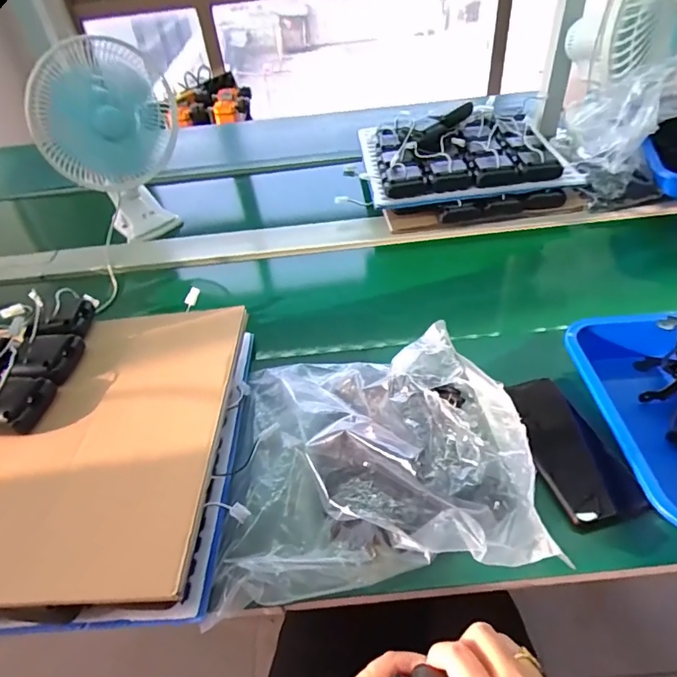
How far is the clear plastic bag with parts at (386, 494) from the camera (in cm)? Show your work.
Endpoints: (200, 626), (572, 563)
Physical size ≈ 35.9 cm
Size in the image = √((572 - 200)² + (626 - 563)²) = 377 px
Focal length ≈ 480 px
Depth = focal length · physical size / size in the image = 480 · 35.9 / 377 = 45.7 cm
